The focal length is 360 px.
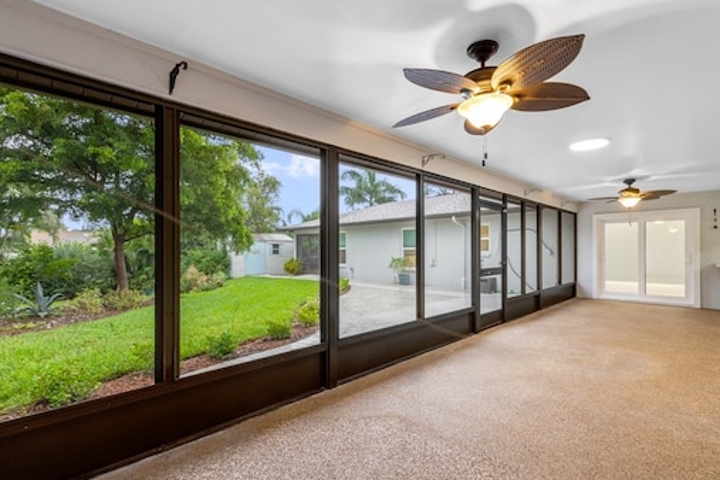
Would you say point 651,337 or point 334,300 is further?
point 651,337

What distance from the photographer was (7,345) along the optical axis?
202cm

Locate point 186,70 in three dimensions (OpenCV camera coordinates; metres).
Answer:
(-1.10, -1.09, 2.46)

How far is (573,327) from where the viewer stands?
5.30 metres

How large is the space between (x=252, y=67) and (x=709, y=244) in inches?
353

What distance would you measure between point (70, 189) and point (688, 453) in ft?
12.9

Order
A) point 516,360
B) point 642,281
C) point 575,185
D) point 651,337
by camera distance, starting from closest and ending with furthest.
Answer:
point 516,360, point 651,337, point 575,185, point 642,281

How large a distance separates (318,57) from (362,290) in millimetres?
2388

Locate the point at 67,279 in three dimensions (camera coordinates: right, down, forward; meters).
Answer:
(-1.67, 0.23, 2.21)

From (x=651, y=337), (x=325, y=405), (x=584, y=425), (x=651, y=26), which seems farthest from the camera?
(x=651, y=337)

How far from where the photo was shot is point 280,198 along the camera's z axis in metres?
3.14

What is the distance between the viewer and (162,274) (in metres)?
2.40

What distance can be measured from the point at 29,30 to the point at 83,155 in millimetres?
626

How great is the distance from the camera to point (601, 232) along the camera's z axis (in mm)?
8168

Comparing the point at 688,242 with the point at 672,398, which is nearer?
the point at 672,398

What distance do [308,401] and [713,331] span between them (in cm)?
583

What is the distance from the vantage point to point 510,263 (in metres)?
6.12

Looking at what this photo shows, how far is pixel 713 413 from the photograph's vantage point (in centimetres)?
244

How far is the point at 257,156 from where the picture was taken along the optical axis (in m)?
3.01

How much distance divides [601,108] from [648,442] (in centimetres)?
252

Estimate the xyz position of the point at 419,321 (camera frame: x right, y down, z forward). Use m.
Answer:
(0.71, 0.96, 4.18)

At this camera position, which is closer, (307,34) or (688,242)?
(307,34)

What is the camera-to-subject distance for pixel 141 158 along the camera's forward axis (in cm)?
245
